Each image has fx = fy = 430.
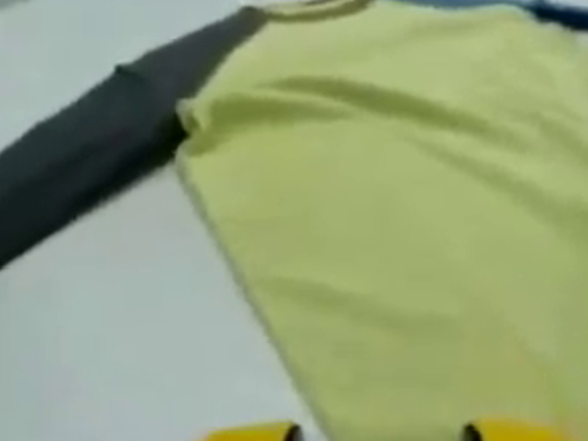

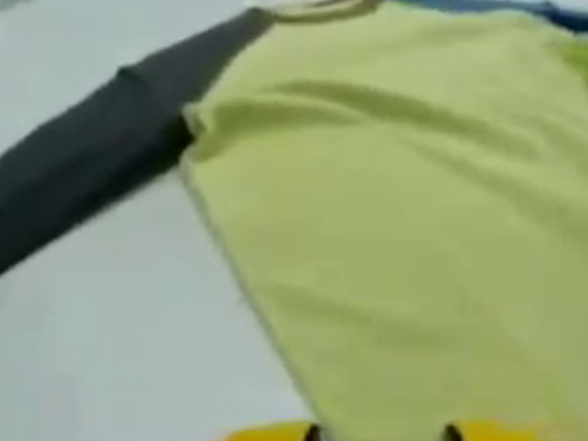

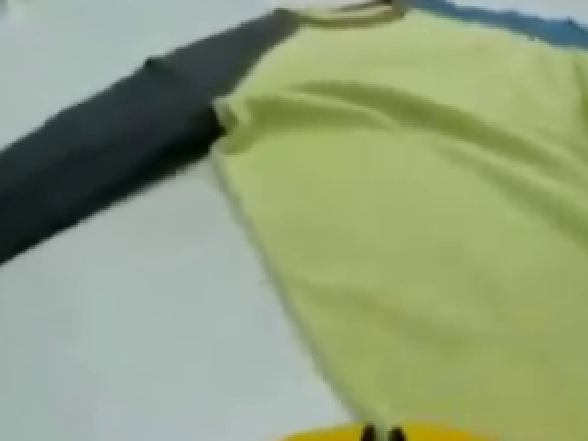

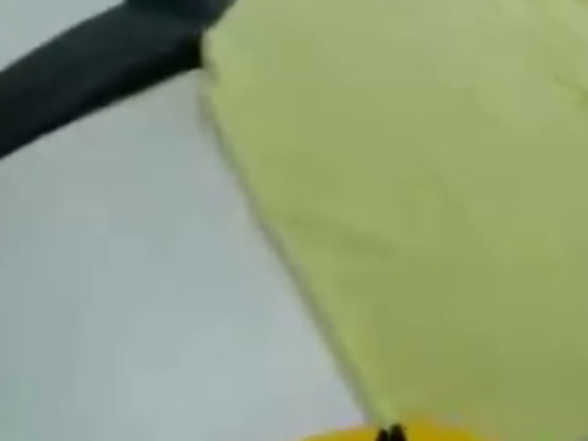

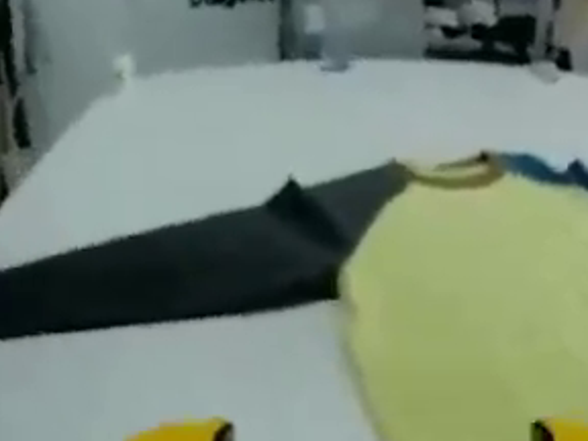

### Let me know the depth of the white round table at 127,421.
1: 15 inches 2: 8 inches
2

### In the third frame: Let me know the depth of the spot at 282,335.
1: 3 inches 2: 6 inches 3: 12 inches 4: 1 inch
2

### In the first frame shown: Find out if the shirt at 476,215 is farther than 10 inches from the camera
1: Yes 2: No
2

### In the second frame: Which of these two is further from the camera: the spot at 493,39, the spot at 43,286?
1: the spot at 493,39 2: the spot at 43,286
1

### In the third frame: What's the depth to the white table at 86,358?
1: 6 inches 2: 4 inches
1

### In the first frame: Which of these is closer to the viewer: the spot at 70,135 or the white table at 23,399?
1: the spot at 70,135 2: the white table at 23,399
2

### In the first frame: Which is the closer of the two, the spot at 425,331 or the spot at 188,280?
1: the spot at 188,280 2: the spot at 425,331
2

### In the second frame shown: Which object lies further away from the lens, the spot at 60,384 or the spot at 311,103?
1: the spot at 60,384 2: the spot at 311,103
2

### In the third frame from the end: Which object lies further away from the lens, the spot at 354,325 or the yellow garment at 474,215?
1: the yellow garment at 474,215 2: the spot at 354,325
1

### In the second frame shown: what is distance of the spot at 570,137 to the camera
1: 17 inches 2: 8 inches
2

